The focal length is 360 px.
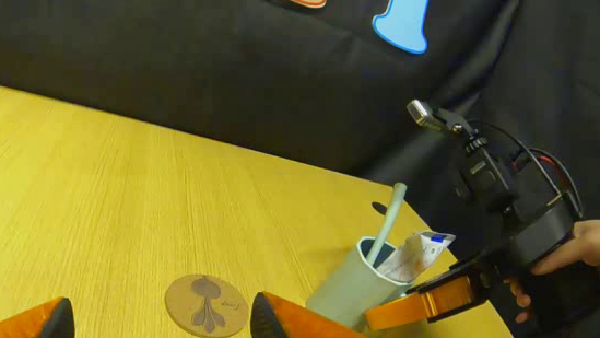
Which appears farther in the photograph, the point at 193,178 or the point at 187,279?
the point at 193,178

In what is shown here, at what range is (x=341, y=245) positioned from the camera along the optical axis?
53.0cm

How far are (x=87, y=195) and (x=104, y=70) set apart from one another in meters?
0.31

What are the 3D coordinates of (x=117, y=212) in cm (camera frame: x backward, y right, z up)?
(-35.0, -20.1, -5.9)

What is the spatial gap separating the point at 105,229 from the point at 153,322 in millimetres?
132

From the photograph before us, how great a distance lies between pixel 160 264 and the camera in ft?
1.05

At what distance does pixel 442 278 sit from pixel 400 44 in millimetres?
635

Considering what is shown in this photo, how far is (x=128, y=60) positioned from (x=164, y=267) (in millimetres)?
431

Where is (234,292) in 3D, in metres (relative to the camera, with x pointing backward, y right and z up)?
(-0.334, -0.059, -0.143)

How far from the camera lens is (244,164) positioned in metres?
0.65

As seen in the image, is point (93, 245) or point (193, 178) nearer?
point (93, 245)

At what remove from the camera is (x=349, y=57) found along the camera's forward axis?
0.71m

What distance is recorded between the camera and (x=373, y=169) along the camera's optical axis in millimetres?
899

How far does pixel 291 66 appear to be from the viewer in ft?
2.20

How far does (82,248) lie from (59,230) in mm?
35

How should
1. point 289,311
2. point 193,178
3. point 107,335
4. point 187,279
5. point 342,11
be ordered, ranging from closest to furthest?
point 289,311 → point 107,335 → point 187,279 → point 193,178 → point 342,11

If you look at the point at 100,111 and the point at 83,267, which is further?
the point at 100,111

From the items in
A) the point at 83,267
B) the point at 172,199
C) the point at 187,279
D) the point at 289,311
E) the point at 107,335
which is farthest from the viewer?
the point at 172,199

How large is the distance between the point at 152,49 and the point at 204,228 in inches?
14.81

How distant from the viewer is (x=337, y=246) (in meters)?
0.52

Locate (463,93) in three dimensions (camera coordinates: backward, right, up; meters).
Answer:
(-0.849, 0.457, 0.209)

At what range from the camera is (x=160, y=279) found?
30.0cm

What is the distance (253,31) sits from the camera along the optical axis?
603mm
